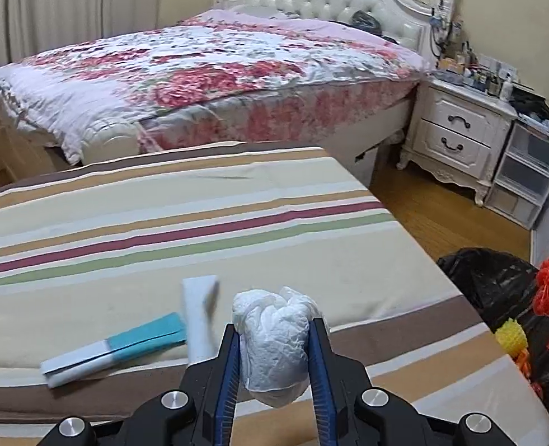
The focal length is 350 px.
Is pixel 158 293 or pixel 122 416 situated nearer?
pixel 122 416

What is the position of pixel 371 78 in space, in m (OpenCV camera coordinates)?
(0.353, -0.535, 1.152)

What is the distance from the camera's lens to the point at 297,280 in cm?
24.2

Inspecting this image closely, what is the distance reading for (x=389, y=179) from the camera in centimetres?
176.5

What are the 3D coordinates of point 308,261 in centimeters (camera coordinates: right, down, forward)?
(2.5, 2.9, 25.8)

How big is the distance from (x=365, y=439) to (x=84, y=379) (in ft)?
0.562

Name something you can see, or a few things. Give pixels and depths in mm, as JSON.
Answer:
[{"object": "striped worktop", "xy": [45, 254], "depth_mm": 243}, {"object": "crumpled white wad", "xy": [273, 349], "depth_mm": 107}]

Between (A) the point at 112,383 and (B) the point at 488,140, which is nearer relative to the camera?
(A) the point at 112,383

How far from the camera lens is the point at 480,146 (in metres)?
1.519

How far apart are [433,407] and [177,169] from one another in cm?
32.1

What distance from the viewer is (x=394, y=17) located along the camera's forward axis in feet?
5.853

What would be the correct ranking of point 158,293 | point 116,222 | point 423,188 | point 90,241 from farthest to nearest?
1. point 423,188
2. point 116,222
3. point 90,241
4. point 158,293

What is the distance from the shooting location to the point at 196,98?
631mm

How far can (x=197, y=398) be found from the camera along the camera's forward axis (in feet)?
0.246

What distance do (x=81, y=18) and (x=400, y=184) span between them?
2707 mm

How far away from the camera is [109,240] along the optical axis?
0.263 m

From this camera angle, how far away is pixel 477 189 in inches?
64.09

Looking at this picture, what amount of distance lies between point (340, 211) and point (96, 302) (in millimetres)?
220
